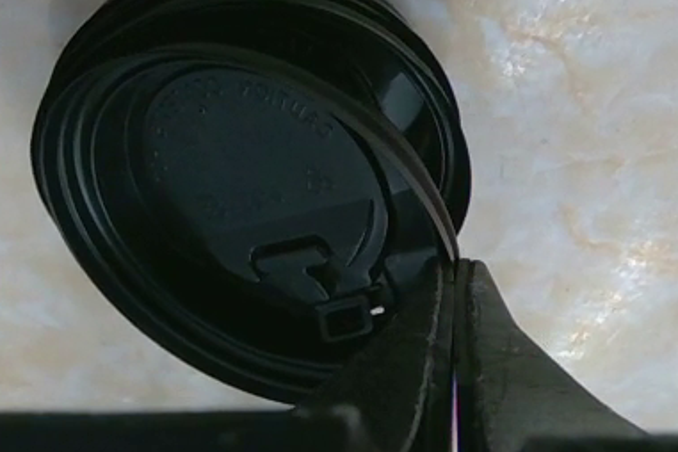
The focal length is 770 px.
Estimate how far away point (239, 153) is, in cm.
15.9
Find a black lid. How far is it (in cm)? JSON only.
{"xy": [251, 157], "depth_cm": 15.9}
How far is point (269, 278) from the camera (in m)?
0.17
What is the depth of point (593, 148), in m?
0.23
